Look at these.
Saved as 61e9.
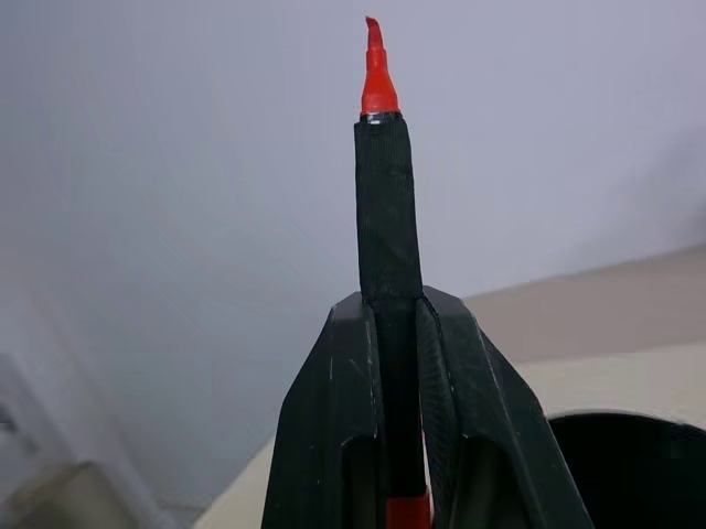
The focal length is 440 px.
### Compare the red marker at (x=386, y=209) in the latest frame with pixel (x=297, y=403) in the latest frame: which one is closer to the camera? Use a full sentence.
Between pixel (x=297, y=403) in the latest frame and the red marker at (x=386, y=209) in the latest frame, the nearer to the camera turns out to be pixel (x=297, y=403) in the latest frame.

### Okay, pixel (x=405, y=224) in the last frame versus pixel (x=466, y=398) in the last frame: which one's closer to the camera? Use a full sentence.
Of pixel (x=405, y=224) in the last frame and pixel (x=466, y=398) in the last frame, the one in front from the camera's view is pixel (x=466, y=398) in the last frame.

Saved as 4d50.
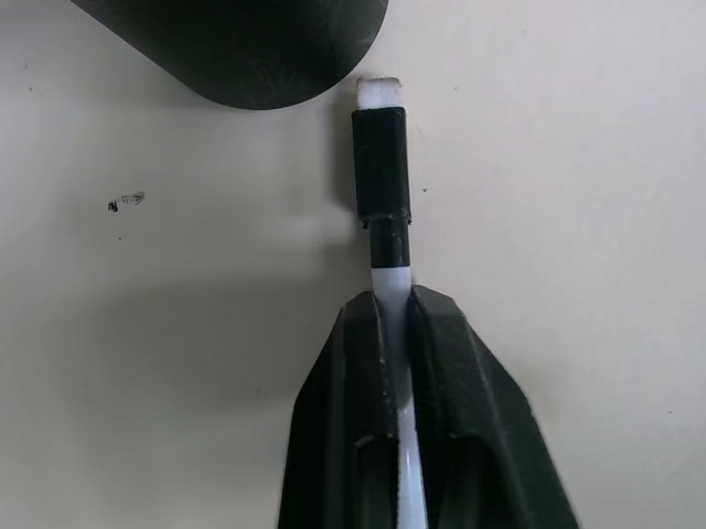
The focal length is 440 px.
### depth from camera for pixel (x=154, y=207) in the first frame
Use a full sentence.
Pixel (x=154, y=207) in the first frame appears at a camera distance of 82.9 cm.

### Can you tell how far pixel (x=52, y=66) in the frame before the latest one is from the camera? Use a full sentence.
Judging by eye, pixel (x=52, y=66) in the frame before the latest one is 81.7 cm from the camera.

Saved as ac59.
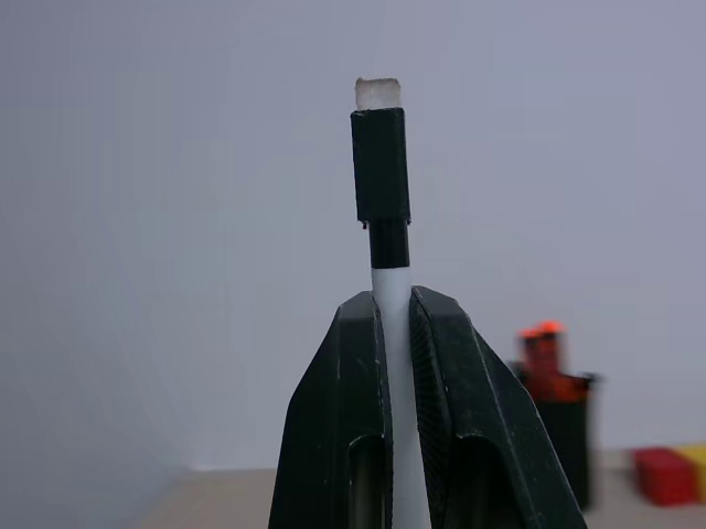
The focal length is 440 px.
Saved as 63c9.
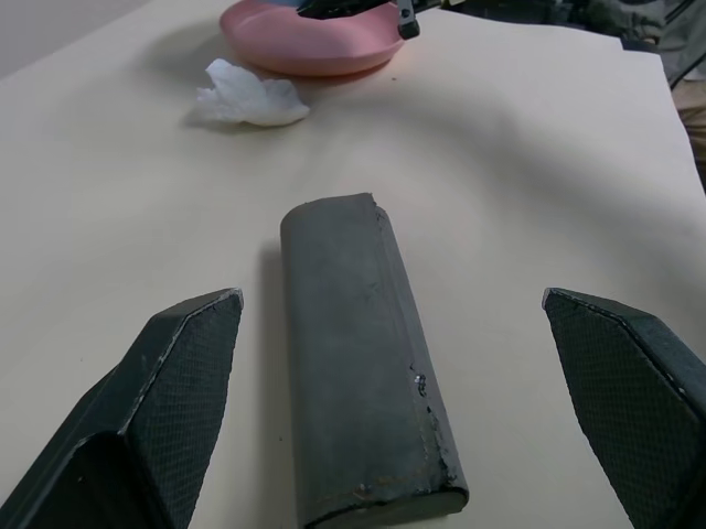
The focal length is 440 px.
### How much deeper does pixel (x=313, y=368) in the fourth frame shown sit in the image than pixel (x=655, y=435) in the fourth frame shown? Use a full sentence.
The additional distance from the camera to pixel (x=313, y=368) in the fourth frame shown, beyond pixel (x=655, y=435) in the fourth frame shown, is 10.9 cm.

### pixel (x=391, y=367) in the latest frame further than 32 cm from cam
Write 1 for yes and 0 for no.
0

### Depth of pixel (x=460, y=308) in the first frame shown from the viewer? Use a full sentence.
The distance from the camera to pixel (x=460, y=308) in the first frame shown comes out to 8.6 cm.

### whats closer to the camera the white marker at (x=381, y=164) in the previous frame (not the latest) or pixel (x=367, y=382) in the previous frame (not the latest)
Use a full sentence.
Measured from the camera, the closer of the white marker at (x=381, y=164) in the previous frame (not the latest) and pixel (x=367, y=382) in the previous frame (not the latest) is pixel (x=367, y=382) in the previous frame (not the latest).

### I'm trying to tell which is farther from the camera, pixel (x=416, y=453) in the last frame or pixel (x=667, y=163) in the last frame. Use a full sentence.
Of the pair pixel (x=416, y=453) in the last frame and pixel (x=667, y=163) in the last frame, the one farther out is pixel (x=667, y=163) in the last frame.

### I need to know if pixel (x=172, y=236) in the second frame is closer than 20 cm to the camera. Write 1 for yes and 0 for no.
1

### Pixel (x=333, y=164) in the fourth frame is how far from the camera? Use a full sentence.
The camera sees pixel (x=333, y=164) in the fourth frame at a depth of 31.8 cm.

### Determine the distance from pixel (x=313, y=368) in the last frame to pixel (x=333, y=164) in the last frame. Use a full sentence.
Between pixel (x=313, y=368) in the last frame and pixel (x=333, y=164) in the last frame, the distance is 18.5 cm.

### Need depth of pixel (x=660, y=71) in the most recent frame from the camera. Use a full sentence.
Pixel (x=660, y=71) in the most recent frame sits 44.6 cm from the camera.

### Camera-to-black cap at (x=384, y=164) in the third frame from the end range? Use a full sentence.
From the lens, the black cap at (x=384, y=164) in the third frame from the end is about 9.2 cm away.

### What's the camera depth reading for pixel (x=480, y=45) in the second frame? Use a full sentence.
Along the camera's viewing axis, pixel (x=480, y=45) in the second frame is 10.1 cm out.

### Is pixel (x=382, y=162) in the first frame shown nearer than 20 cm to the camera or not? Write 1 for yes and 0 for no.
1

